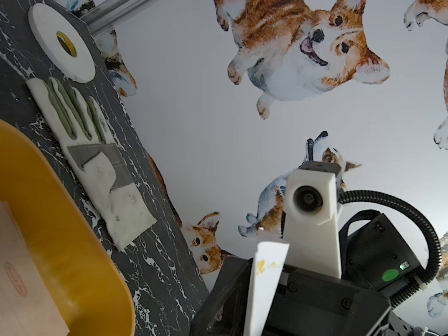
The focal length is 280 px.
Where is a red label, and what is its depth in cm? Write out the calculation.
Location: (12, 273)
Edge pixels: (5, 263), (25, 295)
Size in pixels = √((25 − 5)² + (295 − 263)²) = 38 px
Real size ≈ 3.1 cm
Distance = focal length × real size / size in pixels = 280 × 3.1 / 38 = 22.8 cm
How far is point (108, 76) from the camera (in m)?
0.601
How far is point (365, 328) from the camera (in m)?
0.155
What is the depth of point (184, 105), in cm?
66.1
